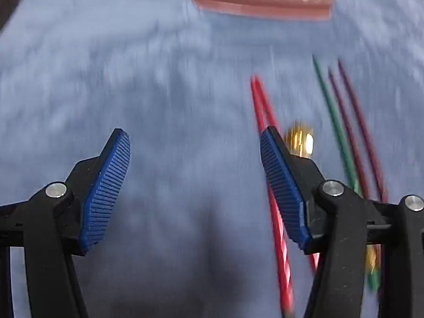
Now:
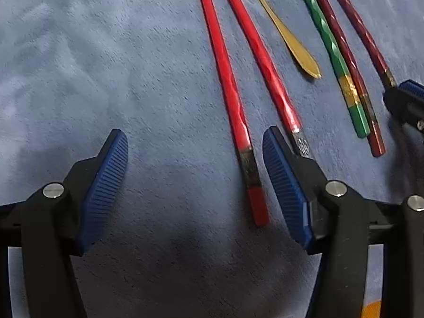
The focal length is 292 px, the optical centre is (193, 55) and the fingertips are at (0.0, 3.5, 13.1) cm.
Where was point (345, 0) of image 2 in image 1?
[381, 174]
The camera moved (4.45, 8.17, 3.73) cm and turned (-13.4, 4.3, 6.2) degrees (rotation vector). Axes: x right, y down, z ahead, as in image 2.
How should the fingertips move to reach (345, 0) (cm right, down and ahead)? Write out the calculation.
Match in image 1: (381, 174)
Lens distortion: too large to triangulate
Estimated depth ≈ 19.8 cm
Right of the camera ≈ 11.6 cm
Down from the camera ≈ -4.2 cm
Offset = (right, down, depth) − fingertips = (11.6, -4.2, 19.8) − (0.0, 3.5, 13.1) = (11.6, -7.7, 6.7) cm
Would closing now pinch that exact spot? no
